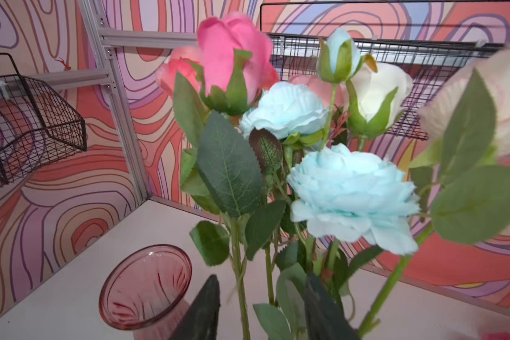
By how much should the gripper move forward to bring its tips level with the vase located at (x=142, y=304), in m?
0.108 m

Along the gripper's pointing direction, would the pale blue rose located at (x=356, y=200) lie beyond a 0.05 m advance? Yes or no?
No

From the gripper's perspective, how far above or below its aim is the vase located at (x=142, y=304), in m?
Down 0.190 m

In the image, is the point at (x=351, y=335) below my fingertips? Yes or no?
Yes

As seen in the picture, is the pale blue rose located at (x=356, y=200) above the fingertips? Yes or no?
Yes

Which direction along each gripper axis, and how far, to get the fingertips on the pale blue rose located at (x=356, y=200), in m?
Right 0.052 m, up 0.026 m and forward 0.025 m

